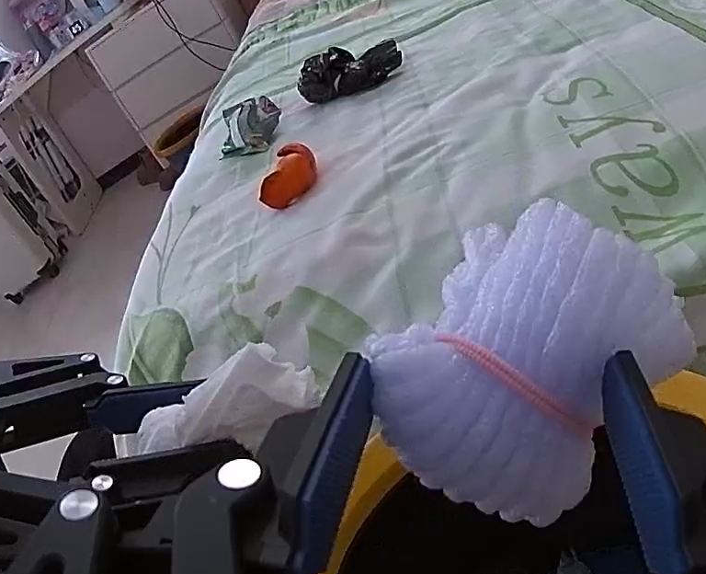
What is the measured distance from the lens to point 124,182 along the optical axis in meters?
2.750

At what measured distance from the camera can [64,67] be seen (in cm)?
239.4

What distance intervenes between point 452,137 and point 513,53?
14.9cm

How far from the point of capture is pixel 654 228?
1.006 feet

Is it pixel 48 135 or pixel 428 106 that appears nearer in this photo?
pixel 428 106

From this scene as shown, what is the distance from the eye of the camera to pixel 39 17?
2008 millimetres

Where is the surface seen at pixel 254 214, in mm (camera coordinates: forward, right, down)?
(521, -93, -65)

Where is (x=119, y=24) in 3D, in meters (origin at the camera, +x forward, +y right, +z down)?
(1.939, -0.986, -0.975)

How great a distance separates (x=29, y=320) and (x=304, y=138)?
2.219 meters

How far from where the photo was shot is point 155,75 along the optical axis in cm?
206.2

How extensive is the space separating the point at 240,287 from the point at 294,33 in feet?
2.138

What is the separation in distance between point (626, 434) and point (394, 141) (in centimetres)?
42.7

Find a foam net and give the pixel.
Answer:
[543,361]

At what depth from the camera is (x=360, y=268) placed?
39.9 centimetres

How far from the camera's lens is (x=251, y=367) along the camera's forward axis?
0.554 feet

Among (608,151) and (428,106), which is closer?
(608,151)

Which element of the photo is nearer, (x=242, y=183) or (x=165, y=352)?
(x=165, y=352)

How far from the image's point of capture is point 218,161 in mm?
651
